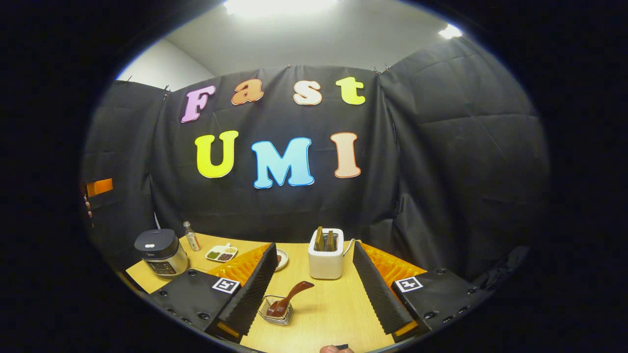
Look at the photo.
1. What's the 3D distance the white toaster located at <326, 254> to the spot at <217, 264>?
about 54.2 centimetres
2. How far into the scene is the white toaster located at <326, 254>, counting from the camera?
about 47.7 centimetres
3. Distance of the spot at <290, 188> from camera < 50 centimetres? (yes/no)
no
4. What's the camera depth reading for the spot at <326, 223>?
about 95.9 centimetres
5. Is the gap between the camera and the spot at <273, 220> smaller than 50 centimetres? (yes/no)
no
6. Compare the spot at <316, 223> with the spot at <217, 264>: which one is closer to the camera?
the spot at <217, 264>
7. Tell me the distance from the camera to the spot at <346, 208>.
about 97.4 centimetres
